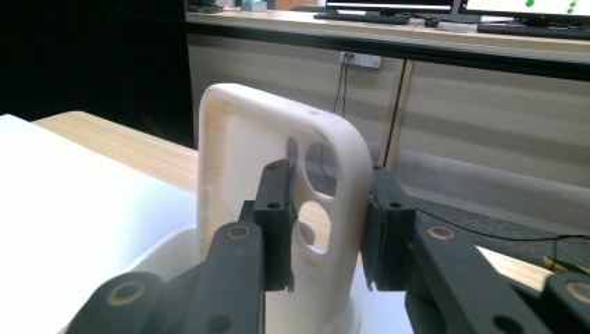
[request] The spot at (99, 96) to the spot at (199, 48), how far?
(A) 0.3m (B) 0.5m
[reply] B
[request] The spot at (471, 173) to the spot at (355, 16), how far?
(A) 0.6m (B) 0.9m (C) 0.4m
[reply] B
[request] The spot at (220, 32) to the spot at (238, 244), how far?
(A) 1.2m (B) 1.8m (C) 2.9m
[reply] A
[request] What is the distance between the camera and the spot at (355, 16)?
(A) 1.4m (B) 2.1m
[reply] A
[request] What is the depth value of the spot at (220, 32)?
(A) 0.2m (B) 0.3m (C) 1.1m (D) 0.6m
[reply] C
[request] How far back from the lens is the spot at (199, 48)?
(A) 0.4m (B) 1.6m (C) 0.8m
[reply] B
